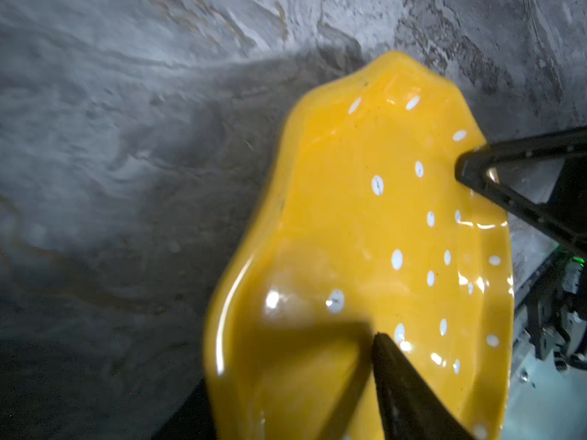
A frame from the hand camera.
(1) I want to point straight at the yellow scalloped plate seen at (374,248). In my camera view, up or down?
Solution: up
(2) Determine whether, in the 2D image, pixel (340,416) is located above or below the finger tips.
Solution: below
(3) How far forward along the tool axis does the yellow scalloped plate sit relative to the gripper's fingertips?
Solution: 27 mm
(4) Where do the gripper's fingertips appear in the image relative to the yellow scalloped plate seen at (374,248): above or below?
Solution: below
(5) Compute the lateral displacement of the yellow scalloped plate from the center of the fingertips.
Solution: right 28 mm
